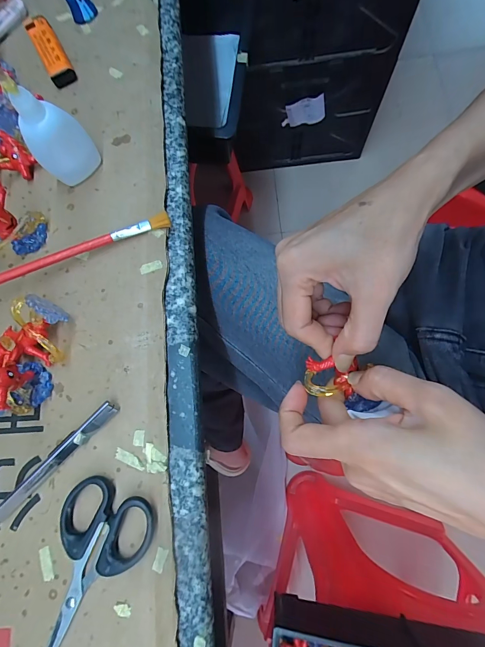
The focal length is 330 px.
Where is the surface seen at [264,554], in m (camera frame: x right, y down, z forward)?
(0.056, 0.580, 0.831)

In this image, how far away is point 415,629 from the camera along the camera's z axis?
1.269 feet

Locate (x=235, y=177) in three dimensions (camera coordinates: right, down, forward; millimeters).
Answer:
(-21, -426, 968)

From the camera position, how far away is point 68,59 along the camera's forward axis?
1.088 feet

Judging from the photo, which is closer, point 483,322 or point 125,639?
point 125,639

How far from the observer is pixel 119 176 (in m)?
0.299

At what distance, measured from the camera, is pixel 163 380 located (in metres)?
0.257

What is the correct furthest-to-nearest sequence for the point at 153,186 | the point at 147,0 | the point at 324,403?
the point at 147,0 → the point at 153,186 → the point at 324,403

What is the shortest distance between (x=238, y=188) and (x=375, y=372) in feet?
2.980

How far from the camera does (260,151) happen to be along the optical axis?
1040mm

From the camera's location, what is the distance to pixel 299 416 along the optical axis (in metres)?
0.207

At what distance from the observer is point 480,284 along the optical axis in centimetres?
31.5

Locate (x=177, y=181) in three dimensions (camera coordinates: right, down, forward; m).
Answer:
(-0.059, -0.130, 0.302)

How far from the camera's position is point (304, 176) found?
116.1 cm

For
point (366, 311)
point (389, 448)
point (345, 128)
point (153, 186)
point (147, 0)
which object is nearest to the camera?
point (389, 448)

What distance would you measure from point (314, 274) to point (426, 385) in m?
0.084

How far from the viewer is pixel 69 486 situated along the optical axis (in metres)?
0.243

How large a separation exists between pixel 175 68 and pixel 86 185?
15.6 centimetres

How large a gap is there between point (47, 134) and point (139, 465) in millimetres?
259

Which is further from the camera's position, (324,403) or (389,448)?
(324,403)

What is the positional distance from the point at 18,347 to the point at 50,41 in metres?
0.304

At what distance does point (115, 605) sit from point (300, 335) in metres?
0.220

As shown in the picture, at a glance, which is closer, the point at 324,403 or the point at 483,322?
the point at 324,403
